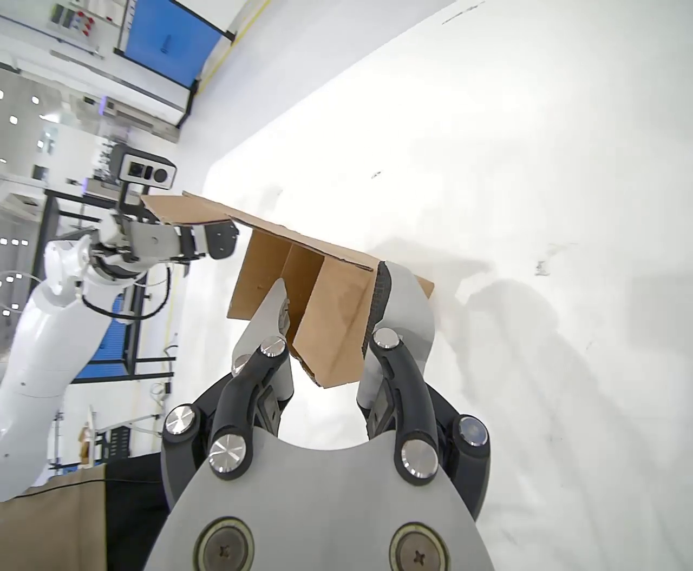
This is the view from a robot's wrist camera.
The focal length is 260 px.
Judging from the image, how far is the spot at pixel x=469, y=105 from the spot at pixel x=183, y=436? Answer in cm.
25.8 centimetres
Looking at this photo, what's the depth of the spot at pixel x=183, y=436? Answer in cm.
6.6 centimetres
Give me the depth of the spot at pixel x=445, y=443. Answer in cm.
6.8 centimetres
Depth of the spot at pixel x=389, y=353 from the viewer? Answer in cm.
7.9 centimetres
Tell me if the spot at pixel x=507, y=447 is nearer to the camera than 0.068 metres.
no
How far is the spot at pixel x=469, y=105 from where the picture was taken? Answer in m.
0.187 metres
